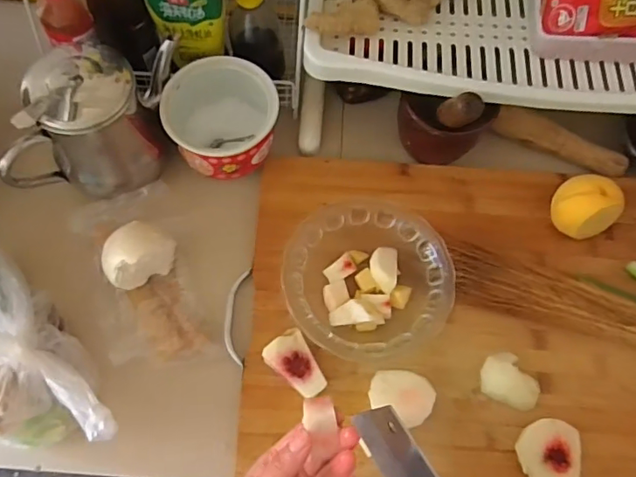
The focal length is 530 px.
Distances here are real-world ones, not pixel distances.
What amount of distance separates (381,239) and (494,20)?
11.21 inches

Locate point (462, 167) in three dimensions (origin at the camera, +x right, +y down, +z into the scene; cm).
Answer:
(17.1, -8.4, 62.9)

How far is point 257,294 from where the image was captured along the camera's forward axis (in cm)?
56.1

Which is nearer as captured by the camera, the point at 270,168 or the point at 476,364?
the point at 476,364

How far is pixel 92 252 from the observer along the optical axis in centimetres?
56.5

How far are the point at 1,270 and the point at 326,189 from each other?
1.139 ft

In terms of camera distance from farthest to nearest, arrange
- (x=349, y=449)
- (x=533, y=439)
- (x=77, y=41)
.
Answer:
(x=77, y=41) → (x=533, y=439) → (x=349, y=449)

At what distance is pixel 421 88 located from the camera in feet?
1.856

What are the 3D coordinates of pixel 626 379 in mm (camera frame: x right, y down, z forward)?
(317, 145, 550)

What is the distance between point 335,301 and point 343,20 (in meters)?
0.292

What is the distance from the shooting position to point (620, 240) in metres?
0.611

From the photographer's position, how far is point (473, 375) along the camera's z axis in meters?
0.542

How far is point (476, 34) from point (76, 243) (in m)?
0.501

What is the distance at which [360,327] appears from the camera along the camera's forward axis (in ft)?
1.760

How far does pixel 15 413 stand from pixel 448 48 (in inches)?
22.15

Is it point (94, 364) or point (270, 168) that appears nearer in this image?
point (94, 364)

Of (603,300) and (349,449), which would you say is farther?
(603,300)

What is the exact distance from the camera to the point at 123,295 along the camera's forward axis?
0.538 meters

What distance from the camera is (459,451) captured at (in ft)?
1.678

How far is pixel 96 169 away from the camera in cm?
56.1

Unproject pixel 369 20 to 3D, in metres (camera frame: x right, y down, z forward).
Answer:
(0.054, -0.233, 0.566)

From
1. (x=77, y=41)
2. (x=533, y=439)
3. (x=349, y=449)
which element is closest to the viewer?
(x=349, y=449)

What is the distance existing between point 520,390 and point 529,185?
24.2cm
